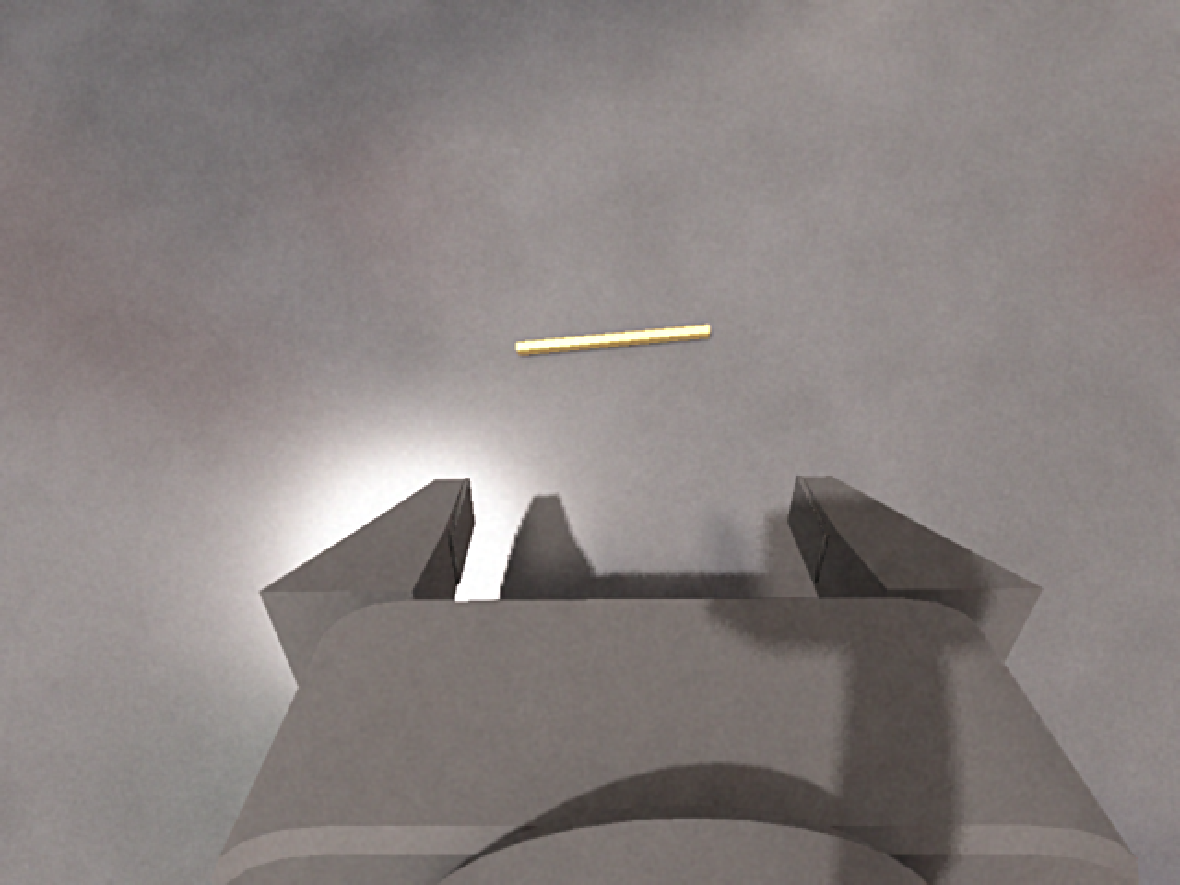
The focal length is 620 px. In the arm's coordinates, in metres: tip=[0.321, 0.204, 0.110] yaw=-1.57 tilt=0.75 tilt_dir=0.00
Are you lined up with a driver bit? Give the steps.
Driver bit: pixel (613, 340)
Spot straight below the gripper: (623, 514)
Gap right in the picture ≈ -0.003 m
Gap up in the picture ≈ 0.067 m
Picture right, in the arm's axes = (cos(yaw), sin(yaw)) = (cos(-1.57), sin(-1.57)) = (0.001, -1.000)
Picture up, in the arm's axes = (-sin(yaw), cos(yaw)) = (1.000, 0.001)
Move = gap right × picture right + gap up × picture up = -0.003 × (0.001, -1.000) + 0.067 × (1.000, 0.001) = (0.067, 0.003) m
Goal = tip + move = (0.321, 0.204) + (0.067, 0.003) = (0.388, 0.207) m
Distance to move = √(0.067² + 0.003²) = 0.067 m
Lined up (within 0.02 m)? 0.067 ≥ 0.02, so no
